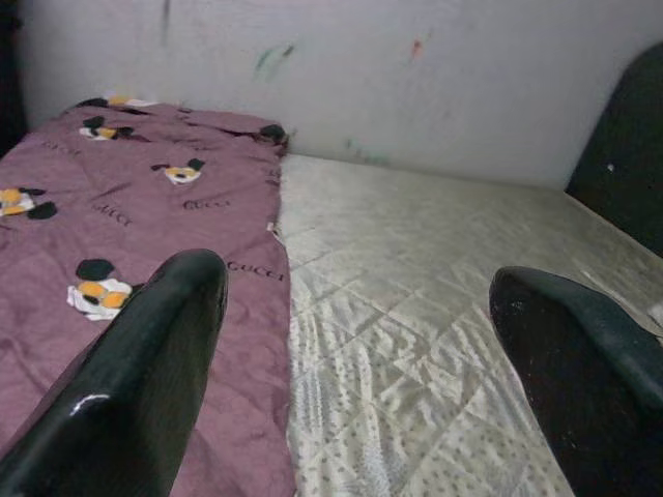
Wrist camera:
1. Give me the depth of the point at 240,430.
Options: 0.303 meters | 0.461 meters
0.461 meters
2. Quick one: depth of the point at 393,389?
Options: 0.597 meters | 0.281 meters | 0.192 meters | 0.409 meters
0.597 meters
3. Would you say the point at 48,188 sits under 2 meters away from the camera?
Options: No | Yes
Yes
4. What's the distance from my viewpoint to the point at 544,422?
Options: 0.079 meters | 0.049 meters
0.079 meters
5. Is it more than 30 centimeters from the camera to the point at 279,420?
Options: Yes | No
Yes
